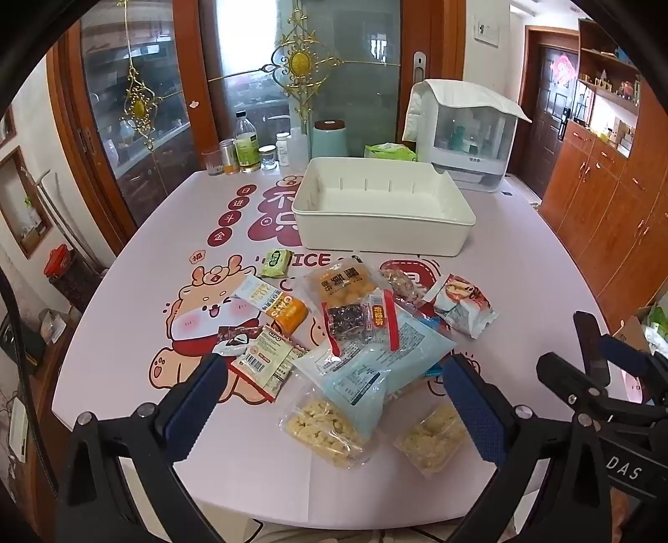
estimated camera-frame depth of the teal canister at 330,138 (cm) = 61.8
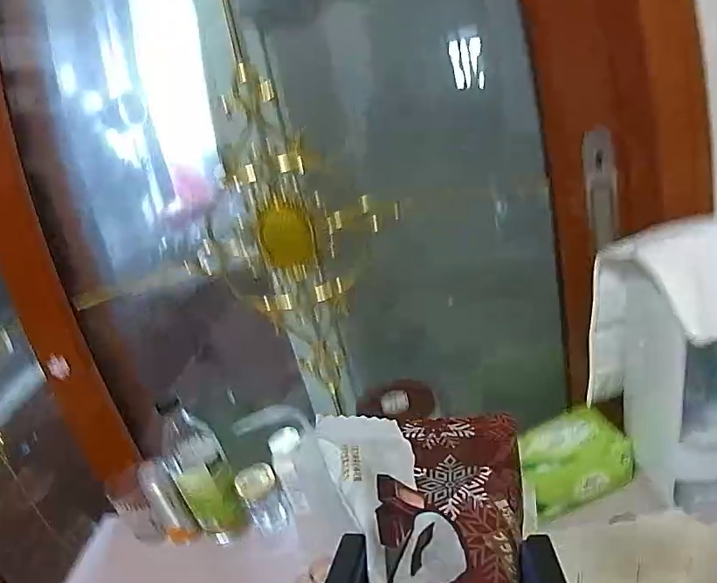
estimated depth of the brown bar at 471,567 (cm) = 9.8
